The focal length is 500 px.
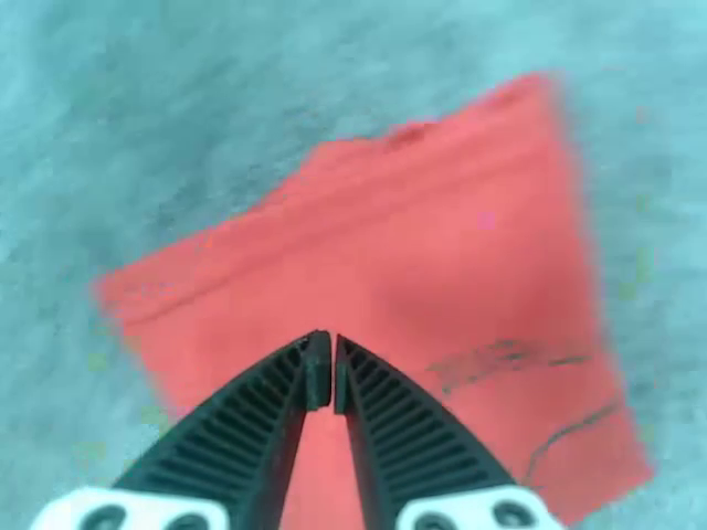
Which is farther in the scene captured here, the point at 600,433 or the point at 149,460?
the point at 600,433

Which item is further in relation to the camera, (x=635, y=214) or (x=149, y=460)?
(x=635, y=214)

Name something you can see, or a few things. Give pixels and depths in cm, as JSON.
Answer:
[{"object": "red fabric", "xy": [443, 255], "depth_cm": 17.0}]

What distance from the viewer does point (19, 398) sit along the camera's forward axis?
178mm

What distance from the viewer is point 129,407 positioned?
182 millimetres

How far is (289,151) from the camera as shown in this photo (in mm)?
161

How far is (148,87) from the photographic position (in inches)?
6.02

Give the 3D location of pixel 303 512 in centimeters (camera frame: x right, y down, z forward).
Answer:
(-2.4, 9.7, 19.6)

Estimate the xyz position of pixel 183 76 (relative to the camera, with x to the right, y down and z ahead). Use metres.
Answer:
(-0.055, -0.058, 0.153)

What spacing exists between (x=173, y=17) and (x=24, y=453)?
0.535 feet

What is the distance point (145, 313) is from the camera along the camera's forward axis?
170mm

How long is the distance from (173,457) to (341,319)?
0.093 metres

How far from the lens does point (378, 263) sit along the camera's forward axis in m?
0.169

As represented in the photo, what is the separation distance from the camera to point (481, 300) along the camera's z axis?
6.98 inches

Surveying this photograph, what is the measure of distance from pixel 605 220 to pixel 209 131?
13.8cm

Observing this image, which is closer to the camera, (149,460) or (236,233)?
(149,460)

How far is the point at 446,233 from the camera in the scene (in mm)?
168

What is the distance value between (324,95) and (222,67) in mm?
32
